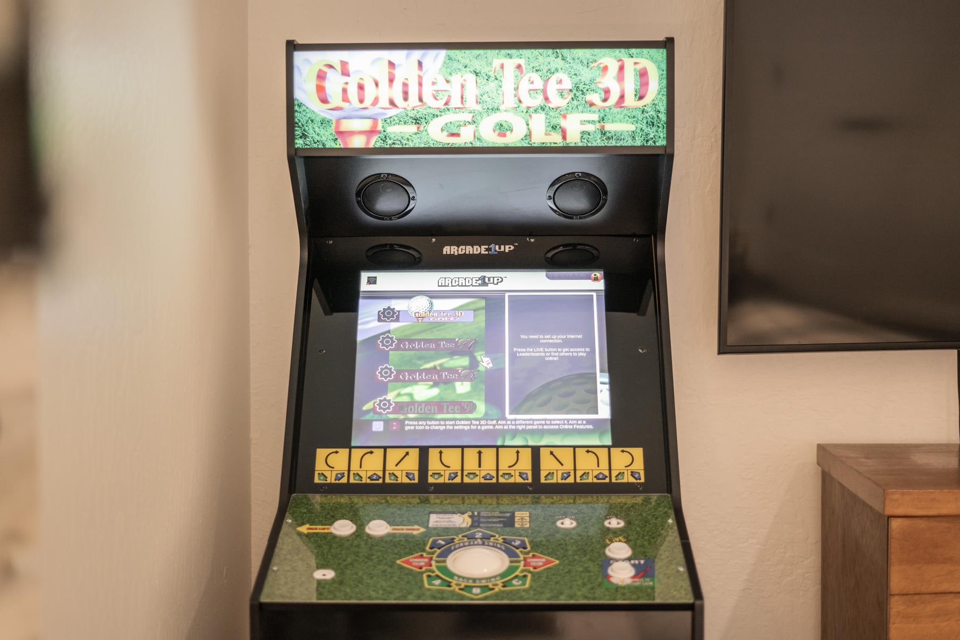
How much length does the control panel located at (x=479, y=548) have? Round it. ~0.4 m
From the camera's point of view, which is nearer: the control panel located at (x=479, y=548) or the speaker grille located at (x=576, y=195)? The control panel
More than 0.046 m wide: is that true of the speaker grille located at (x=576, y=195)? Return a boolean. True
